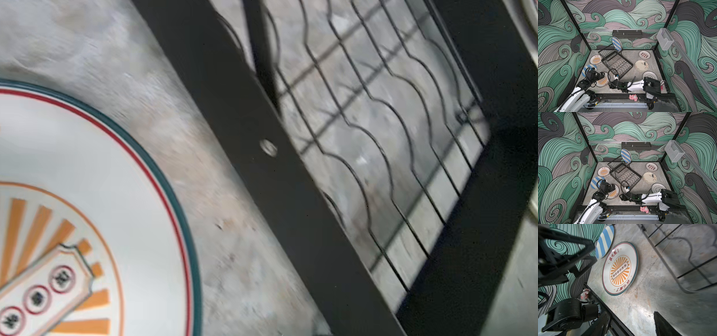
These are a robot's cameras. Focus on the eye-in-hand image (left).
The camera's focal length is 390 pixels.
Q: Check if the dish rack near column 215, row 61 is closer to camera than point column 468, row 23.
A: yes
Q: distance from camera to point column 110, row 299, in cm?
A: ~19.5 cm
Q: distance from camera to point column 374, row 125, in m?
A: ~0.361 m
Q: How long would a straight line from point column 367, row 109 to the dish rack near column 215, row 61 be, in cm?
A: ~19.6 cm
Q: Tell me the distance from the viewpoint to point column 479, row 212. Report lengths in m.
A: ~0.355 m
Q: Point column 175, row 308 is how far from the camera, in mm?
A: ~207 mm
